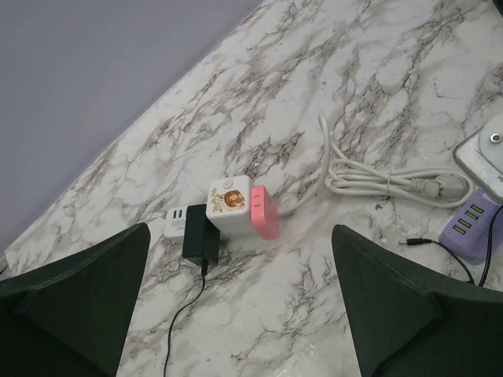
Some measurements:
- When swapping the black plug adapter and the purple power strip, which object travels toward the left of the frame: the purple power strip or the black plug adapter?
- The purple power strip.
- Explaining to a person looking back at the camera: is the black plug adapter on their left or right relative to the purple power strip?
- Right.
